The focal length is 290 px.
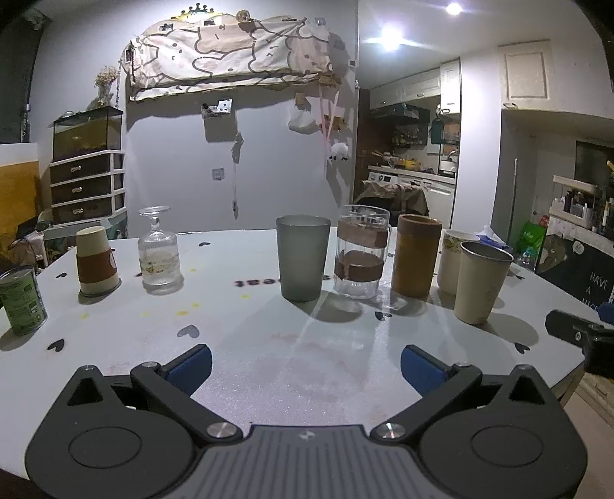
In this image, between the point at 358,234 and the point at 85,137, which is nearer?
the point at 358,234

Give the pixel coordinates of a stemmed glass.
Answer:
(158, 251)

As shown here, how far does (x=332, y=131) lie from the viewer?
1243 millimetres

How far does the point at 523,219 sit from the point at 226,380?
2.250 m

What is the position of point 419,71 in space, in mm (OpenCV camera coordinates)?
(1083, -1991, 2041)

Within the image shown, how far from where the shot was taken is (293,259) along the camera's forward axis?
382 mm

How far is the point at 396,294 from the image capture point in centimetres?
43.9

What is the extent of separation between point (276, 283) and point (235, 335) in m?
0.154

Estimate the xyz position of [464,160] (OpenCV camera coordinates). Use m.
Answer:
(1.192, -0.904, 1.790)

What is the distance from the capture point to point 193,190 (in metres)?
1.217

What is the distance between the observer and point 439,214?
2180 mm

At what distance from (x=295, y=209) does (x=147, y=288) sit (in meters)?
1.036

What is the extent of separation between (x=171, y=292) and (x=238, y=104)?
1.068 meters

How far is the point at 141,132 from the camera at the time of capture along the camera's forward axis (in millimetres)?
1028

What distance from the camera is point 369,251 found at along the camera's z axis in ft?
1.288

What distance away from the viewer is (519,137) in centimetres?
139.3

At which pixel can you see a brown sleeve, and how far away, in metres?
[96,261], 0.372 metres

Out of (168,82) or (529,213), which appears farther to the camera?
(529,213)

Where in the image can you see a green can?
(21, 299)

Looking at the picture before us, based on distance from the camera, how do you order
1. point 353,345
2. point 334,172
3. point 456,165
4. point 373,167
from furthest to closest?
point 373,167
point 456,165
point 334,172
point 353,345
